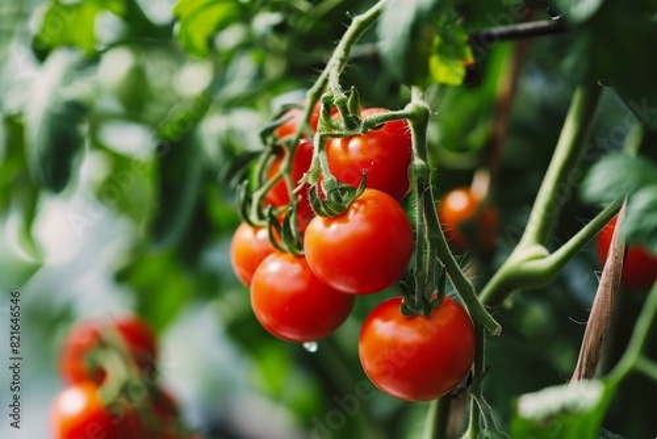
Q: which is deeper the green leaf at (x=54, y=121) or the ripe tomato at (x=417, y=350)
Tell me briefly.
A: The farther one is the green leaf.
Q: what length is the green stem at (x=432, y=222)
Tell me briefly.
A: I make the green stem at (x=432, y=222) about 0.09 m.
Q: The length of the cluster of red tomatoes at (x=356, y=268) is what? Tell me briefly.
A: About 0.11 m, I think.
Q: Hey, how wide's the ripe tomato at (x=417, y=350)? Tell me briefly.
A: About 0.04 m, judging by the image.
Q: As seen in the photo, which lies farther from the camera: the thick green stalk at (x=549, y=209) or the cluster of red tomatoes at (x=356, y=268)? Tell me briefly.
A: The thick green stalk.
